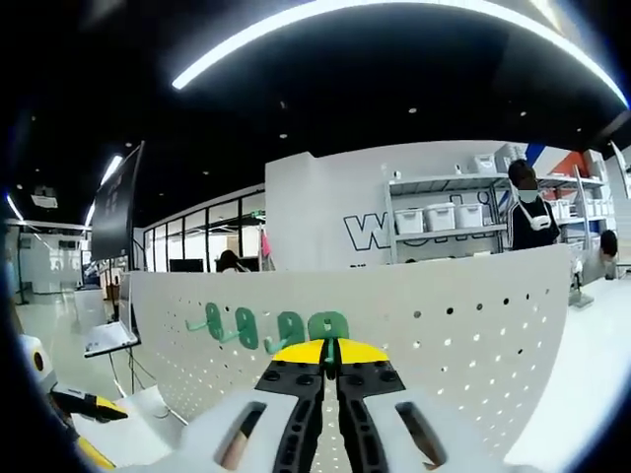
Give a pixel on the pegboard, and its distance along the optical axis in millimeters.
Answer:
[463, 345], 124 millimeters

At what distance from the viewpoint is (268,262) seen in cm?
270.4

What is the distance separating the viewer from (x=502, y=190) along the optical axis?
1999 mm

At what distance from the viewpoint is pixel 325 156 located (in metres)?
2.863

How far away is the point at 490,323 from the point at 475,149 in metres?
3.091

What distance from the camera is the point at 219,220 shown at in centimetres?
400.7

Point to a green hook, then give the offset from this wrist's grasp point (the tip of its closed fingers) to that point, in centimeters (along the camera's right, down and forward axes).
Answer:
(331, 326), offset (-0.8, -0.3, -0.7)

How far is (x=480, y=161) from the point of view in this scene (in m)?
1.720

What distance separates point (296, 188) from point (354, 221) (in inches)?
36.08

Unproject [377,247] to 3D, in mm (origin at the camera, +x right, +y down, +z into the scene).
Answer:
(624, 71, 2548)

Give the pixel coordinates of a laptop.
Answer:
(104, 338)

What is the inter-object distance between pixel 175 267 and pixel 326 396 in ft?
10.403

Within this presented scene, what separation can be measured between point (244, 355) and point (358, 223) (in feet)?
8.269

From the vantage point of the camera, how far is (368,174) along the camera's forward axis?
2.618 m

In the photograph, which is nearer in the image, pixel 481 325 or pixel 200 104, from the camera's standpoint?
pixel 481 325

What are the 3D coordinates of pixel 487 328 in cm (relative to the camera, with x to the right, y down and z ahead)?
(12.7, 6.9, 11.8)

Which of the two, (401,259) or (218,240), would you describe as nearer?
(401,259)

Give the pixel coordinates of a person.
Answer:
(532, 202)

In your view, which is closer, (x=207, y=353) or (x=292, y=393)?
(x=292, y=393)

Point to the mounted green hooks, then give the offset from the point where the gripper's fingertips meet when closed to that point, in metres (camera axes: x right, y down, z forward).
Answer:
(245, 326), offset (-0.093, 0.029, 0.058)

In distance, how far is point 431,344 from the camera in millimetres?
133

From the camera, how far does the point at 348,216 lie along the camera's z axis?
8.770 feet
